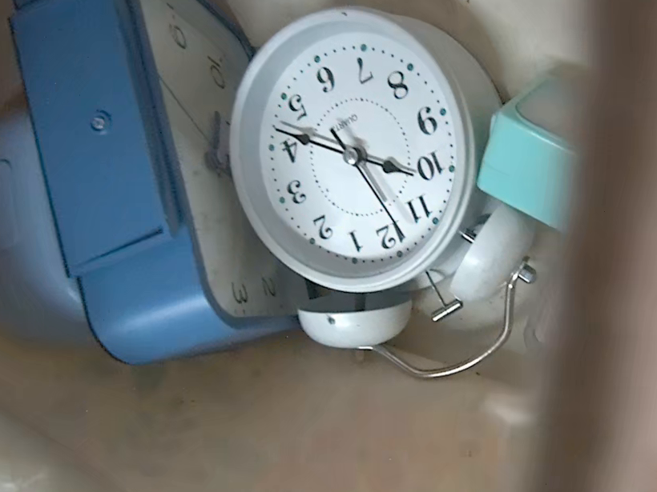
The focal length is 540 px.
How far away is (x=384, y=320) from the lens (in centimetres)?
23.2

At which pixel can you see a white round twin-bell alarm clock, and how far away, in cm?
(353, 152), 21.5 cm

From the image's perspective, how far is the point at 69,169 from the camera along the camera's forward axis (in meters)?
0.226

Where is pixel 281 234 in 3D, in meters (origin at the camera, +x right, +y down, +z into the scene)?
(-0.015, -0.004, 0.227)

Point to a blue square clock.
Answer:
(106, 156)

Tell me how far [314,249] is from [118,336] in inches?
2.92

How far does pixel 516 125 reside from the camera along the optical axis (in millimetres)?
186

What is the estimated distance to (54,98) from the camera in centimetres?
22.7

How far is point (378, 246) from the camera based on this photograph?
0.217 m

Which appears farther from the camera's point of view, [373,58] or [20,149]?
[20,149]

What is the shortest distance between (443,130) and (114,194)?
117 mm

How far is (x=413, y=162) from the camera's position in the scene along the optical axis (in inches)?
8.13

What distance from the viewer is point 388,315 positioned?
23.1 cm

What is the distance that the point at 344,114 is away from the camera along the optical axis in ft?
0.703

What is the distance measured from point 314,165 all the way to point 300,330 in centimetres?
8.2

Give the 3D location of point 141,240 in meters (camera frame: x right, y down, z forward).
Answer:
(-0.061, -0.001, 0.218)

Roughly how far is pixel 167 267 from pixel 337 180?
0.219ft
